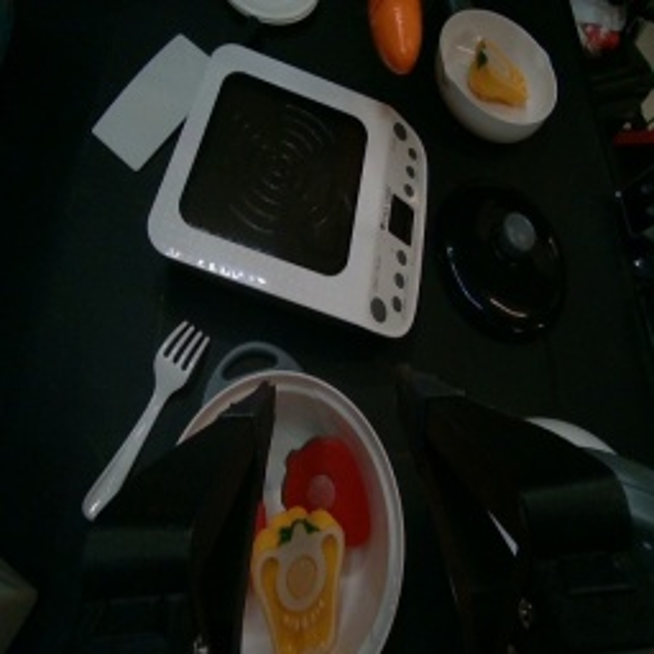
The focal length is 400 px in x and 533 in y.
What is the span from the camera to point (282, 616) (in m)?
0.186

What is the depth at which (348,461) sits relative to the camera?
0.209 meters

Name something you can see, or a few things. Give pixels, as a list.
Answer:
- white fork [144,422]
- black pot lid [519,256]

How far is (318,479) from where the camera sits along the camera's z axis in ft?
0.681
